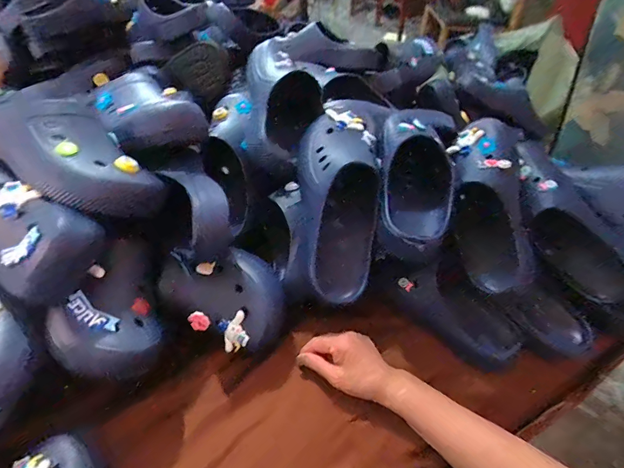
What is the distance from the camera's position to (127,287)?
432mm

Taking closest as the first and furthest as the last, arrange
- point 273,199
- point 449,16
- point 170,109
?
1. point 170,109
2. point 273,199
3. point 449,16

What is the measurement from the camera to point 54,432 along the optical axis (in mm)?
390

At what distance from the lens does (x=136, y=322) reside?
1.347 ft

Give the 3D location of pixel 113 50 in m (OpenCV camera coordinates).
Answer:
(-0.488, -0.449, 0.913)

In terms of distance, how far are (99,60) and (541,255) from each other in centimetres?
104.3

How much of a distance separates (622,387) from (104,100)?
1.571 metres

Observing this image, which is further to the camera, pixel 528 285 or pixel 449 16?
pixel 449 16

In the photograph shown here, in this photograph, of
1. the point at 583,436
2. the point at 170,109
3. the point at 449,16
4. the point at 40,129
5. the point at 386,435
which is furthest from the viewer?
the point at 449,16

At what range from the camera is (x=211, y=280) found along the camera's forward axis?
48.3 cm

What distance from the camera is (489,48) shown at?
1.236 meters

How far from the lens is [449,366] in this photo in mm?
524

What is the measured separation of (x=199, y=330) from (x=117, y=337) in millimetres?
111

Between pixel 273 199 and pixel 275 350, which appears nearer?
pixel 275 350

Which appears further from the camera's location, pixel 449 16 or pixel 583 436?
pixel 449 16

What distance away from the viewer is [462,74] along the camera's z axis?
1223mm

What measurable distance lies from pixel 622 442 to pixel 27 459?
1.461m

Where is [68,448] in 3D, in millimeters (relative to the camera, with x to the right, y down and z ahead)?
(-254, 225, 389)

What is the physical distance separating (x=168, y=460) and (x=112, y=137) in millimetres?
392

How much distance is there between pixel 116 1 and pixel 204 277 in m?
0.760

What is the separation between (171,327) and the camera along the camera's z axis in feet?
1.577

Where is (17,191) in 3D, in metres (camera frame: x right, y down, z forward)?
(-0.304, -0.044, 0.384)

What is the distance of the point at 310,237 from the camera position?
1.619 ft
